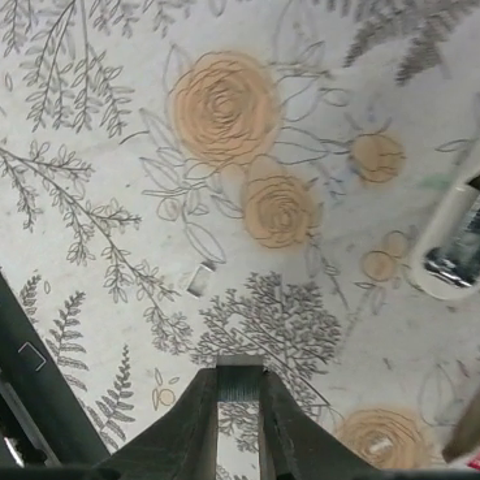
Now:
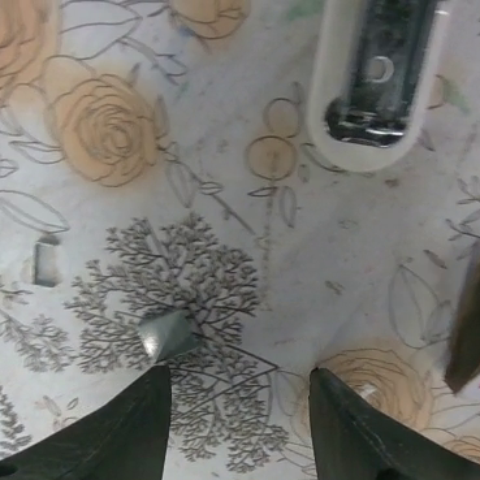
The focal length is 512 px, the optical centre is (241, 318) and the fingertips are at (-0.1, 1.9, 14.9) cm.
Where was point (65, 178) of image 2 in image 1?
[237, 230]
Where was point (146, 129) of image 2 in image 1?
[304, 219]
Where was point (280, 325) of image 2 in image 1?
[341, 376]
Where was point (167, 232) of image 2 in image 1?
[290, 288]
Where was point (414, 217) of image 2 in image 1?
[458, 336]
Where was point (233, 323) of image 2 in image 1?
[310, 364]
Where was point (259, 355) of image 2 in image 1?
[319, 392]
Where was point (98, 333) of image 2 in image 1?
[214, 338]
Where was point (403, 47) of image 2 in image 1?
out of view
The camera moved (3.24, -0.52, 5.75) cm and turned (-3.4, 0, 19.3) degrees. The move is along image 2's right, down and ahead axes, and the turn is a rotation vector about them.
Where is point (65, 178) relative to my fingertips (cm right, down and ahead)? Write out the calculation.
Match in image 1: (237, 230)
Lens distortion: small
Without the rotation = (237, 230) rotated by (3.4, 0, -19.3) degrees = (203, 205)
Disparity in x = 203 - 65 = 138 px
Pixels from centre = 203 - 241 = -38 px
Depth = (focal length · move right - pixels from centre · move ahead) / disparity = (512 · 3.24 - (-38) · 5.75) / 138 = (1658.88 - (-218.5)) / 138 = 1877.38 / 138 = 13.6 cm
Right of the camera = (x - centre x) · depth / focal length = (65 - 241) · 13.6 / 512 = -4.7 cm
Down from the camera = (y - centre y) · depth / focal length = (178 - 318) · 13.6 / 512 = -3.7 cm
From the fingertips = (right, down, depth) - fingertips = (-4.7, -3.7, 13.6) - (-0.1, 1.9, 14.9) = (-4.6, -5.6, -1.3) cm
Between the fingers? no
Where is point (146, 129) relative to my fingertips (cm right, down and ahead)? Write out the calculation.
Match in image 1: (304, 219)
Lens distortion: small
Without the rotation = (304, 219) rotated by (3.4, 0, -19.3) degrees = (263, 172)
Disparity in x = 263 - 146 = 117 px
Pixels from centre = 263 - 241 = 22 px
Depth = (focal length · move right - pixels from centre · move ahead) / disparity = (512 · 3.24 - 22 · 5.75) / 117 = (1658.88 - 126.5) / 117 = 1532.38 / 117 = 13.1 cm
Right of the camera = (x - centre x) · depth / focal length = (146 - 241) · 13.1 / 512 = -2.4 cm
Down from the camera = (y - centre y) · depth / focal length = (129 - 318) · 13.1 / 512 = -4.8 cm
From the fingertips = (right, down, depth) - fingertips = (-2.4, -4.8, 13.1) - (-0.1, 1.9, 14.9) = (-2.3, -6.7, -1.8) cm
Between the fingers? no
